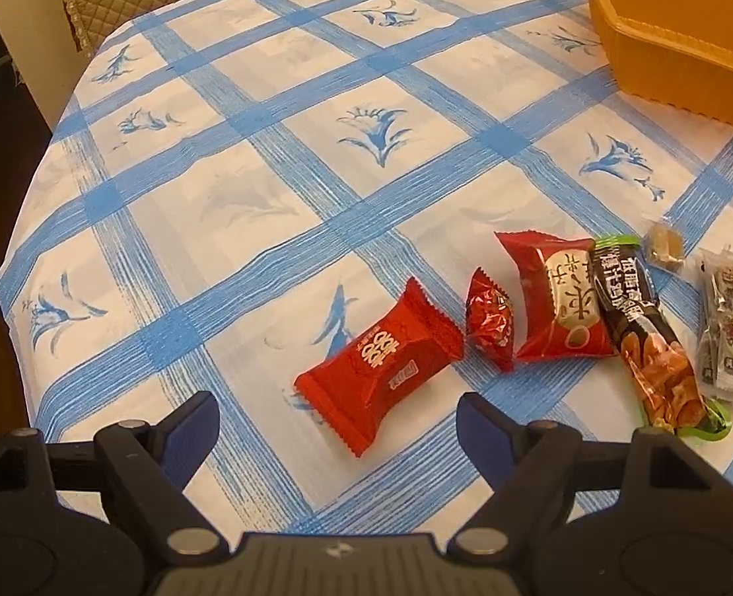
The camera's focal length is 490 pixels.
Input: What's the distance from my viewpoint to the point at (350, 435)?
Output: approximately 18.8 centimeters
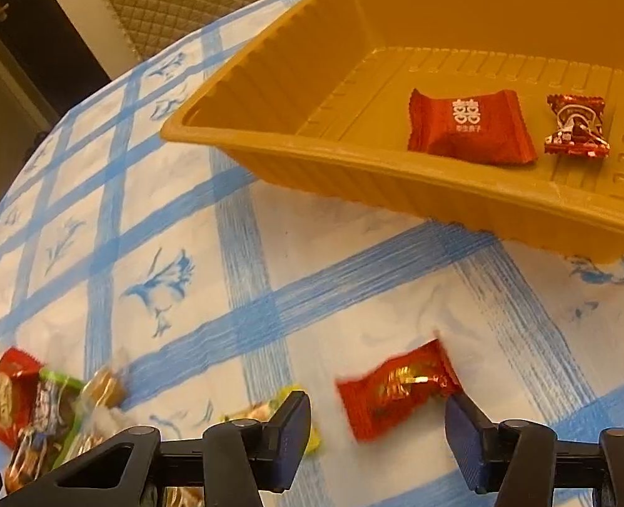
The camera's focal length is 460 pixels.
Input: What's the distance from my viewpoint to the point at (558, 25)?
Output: approximately 25.2 centimeters
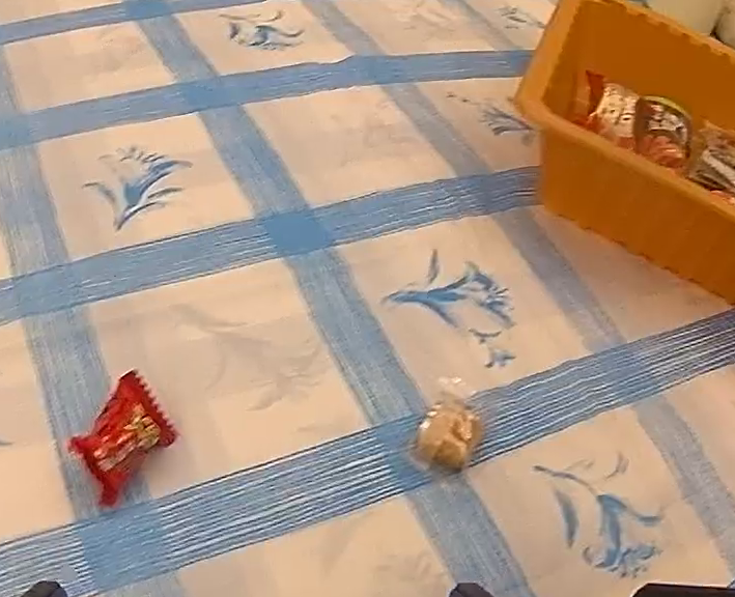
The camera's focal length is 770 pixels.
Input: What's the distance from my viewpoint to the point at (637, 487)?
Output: approximately 29.6 centimeters
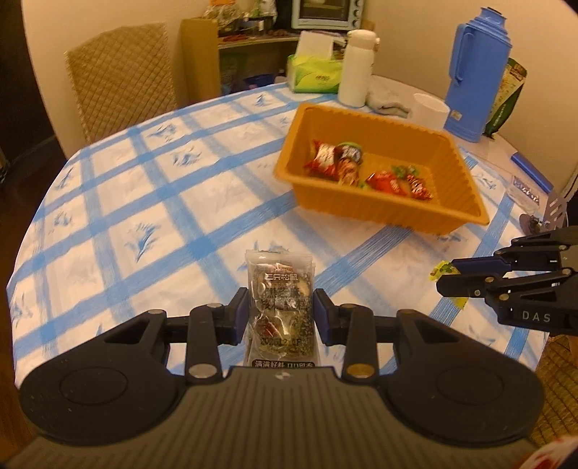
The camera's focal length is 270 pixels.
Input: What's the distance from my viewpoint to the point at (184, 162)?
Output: approximately 40.5 centimeters
